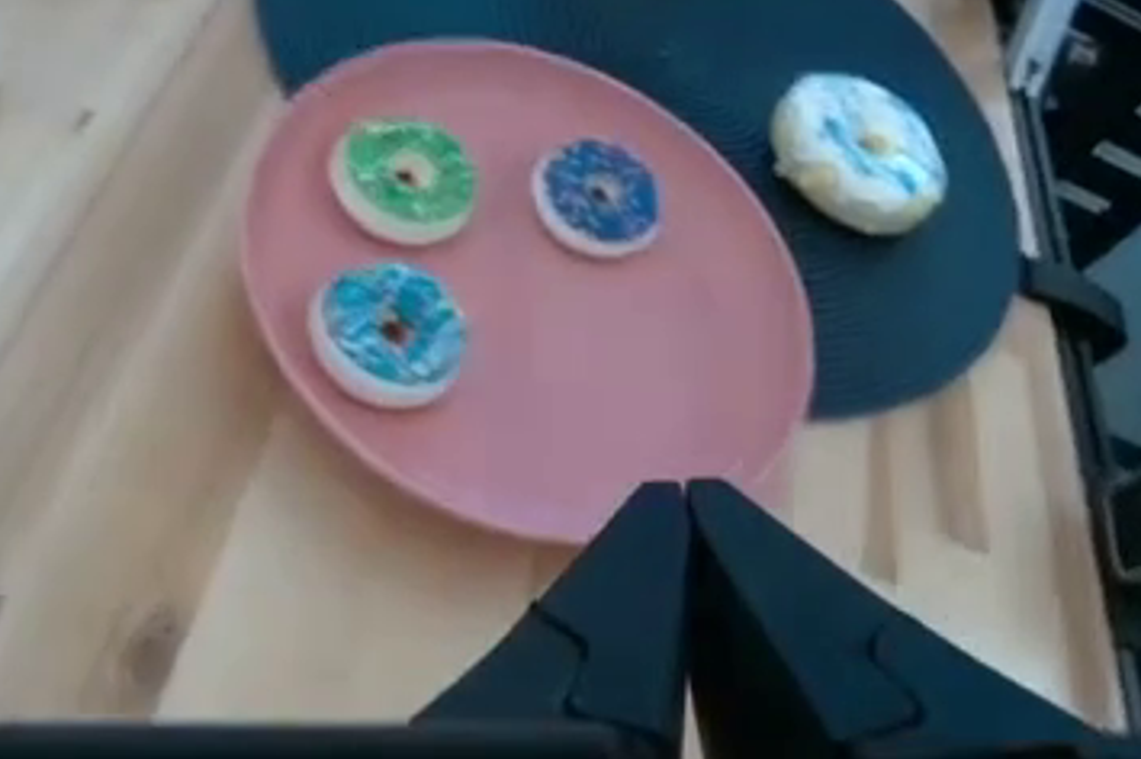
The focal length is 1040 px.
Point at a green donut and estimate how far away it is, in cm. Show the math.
Pixel: (406, 162)
Endpoints: (345, 176), (474, 176)
Size in the image = 474 - 345 = 129 px
True size ≈ 4.5 cm
Distance from the camera = focal length × true size / size in the image = 1040 × 4.5 / 129 = 36.3 cm
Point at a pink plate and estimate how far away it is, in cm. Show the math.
Pixel: (641, 368)
Endpoints: (258, 160), (795, 429)
Size in the image = √((795 - 258)² + (429 - 160)²) = 601 px
True size ≈ 19.5 cm
Distance from the camera = focal length × true size / size in the image = 1040 × 19.5 / 601 = 33.7 cm
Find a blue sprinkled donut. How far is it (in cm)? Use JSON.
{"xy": [592, 181], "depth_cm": 38.9}
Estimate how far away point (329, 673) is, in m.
0.277
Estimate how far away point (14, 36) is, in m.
0.350
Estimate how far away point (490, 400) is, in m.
0.334
